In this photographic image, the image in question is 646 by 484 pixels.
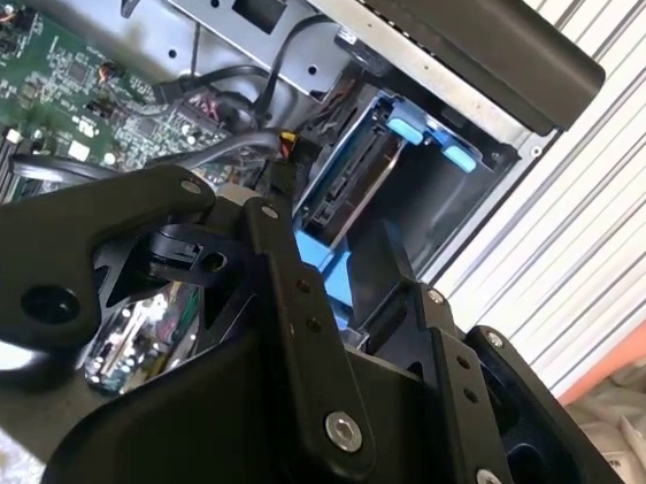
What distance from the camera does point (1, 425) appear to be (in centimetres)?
5.6

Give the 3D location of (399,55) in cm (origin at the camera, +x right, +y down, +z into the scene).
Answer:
(3.1, -7.5, 18.0)

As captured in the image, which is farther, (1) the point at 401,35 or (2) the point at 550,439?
(1) the point at 401,35

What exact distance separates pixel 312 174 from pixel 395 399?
0.165m

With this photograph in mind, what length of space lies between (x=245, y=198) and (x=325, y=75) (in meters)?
0.155

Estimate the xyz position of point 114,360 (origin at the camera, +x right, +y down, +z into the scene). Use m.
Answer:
(-0.186, 0.105, 0.401)

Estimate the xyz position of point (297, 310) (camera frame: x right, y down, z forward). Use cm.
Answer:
(-0.5, 1.2, 8.3)

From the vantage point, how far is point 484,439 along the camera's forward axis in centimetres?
7.7

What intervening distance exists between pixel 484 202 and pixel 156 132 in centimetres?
24.3

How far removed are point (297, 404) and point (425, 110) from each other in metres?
0.170

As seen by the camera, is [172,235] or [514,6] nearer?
[172,235]

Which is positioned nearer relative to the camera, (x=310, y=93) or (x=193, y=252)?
(x=193, y=252)

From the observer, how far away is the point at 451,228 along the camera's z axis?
0.233m

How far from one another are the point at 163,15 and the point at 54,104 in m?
0.103

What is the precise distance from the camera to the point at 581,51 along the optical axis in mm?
184

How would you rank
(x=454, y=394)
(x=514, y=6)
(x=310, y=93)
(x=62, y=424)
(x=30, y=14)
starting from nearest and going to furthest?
(x=62, y=424)
(x=454, y=394)
(x=514, y=6)
(x=310, y=93)
(x=30, y=14)

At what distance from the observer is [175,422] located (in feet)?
0.203

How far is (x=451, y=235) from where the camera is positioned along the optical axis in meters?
0.225

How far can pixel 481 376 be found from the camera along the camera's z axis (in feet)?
0.306

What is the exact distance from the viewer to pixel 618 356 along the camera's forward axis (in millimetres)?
552

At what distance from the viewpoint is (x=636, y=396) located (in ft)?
2.233

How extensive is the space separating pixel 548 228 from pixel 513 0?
0.262 meters

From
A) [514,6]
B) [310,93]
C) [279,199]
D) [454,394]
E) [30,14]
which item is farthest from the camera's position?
[30,14]
